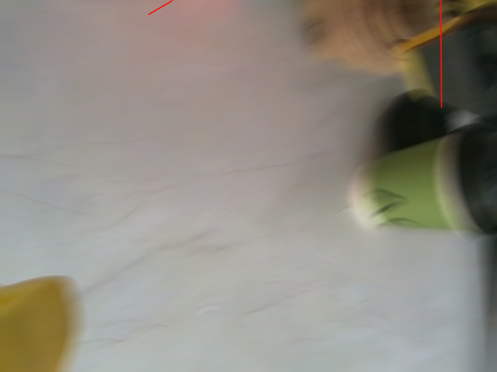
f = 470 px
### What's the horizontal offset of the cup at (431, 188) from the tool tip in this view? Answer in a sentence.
To be in line with the cup at (431, 188), the fingertips should slide 11.5 cm to the right.

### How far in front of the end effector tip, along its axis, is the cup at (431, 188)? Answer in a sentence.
Measured along the approach axis, the fingertips are short of the cup at (431, 188) by 23.2 cm.

